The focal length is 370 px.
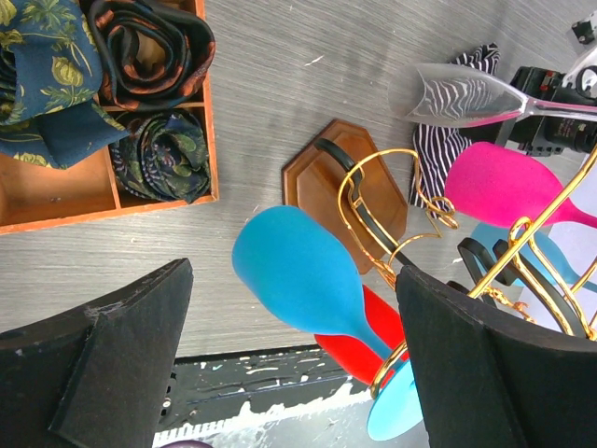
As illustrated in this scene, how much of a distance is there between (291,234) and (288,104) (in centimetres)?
19.1

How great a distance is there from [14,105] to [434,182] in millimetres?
479

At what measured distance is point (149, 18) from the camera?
0.257 metres

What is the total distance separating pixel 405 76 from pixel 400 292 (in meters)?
0.380

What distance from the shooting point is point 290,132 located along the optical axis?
16.17 inches

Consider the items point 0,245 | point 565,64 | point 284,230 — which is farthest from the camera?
point 565,64

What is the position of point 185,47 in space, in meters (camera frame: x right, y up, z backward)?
(-0.085, 0.133, -0.271)

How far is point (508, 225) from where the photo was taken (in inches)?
14.36

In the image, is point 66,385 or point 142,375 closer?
point 66,385

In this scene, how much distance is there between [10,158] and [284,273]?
0.244 m

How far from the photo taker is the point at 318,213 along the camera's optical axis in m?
0.449

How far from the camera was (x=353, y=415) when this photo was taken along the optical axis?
66.7cm

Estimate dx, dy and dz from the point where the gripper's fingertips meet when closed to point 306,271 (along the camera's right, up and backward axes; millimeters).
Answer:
(7, -14, -100)

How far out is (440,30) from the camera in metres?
0.458

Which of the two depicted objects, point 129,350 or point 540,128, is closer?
point 129,350

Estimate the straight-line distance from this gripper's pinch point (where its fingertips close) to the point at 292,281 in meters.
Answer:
0.104

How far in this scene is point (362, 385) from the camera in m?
0.647

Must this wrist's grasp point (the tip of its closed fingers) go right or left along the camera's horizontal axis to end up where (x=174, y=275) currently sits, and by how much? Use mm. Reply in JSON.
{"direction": "left", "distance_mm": 41}

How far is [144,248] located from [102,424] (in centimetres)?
32.0

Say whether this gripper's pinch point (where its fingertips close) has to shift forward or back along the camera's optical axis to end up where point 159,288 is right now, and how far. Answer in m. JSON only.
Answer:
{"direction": "back", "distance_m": 0.036}

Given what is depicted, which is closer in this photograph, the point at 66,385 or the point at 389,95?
the point at 66,385

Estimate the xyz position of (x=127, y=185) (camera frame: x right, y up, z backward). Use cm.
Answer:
(-14.7, 3.4, -31.1)

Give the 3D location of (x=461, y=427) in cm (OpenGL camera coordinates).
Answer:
(4.1, -5.1, -9.1)

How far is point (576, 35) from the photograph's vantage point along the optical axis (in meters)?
0.408

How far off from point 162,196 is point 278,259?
127 mm

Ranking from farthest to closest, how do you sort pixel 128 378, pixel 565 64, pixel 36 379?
pixel 565 64, pixel 128 378, pixel 36 379

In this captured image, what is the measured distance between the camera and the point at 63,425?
0.070m
